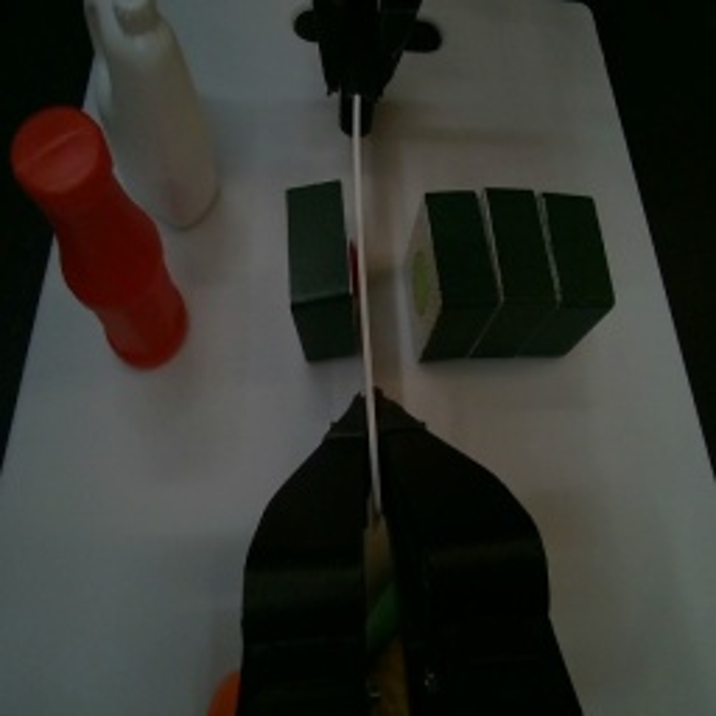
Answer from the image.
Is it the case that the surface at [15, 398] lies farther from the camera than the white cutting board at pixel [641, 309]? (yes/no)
No
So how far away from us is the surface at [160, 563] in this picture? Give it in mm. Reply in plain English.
The distance from the camera to the surface at [160, 563] is 165 mm.
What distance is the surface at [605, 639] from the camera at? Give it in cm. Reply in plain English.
The surface at [605, 639] is at a depth of 17.4 cm.
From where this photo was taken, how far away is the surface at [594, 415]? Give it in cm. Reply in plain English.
The distance from the camera to the surface at [594, 415] is 19.4 cm.
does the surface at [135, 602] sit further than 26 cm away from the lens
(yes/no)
No
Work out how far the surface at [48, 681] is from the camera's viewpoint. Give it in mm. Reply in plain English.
From where the picture was taken, the surface at [48, 681] is about 153 mm away.
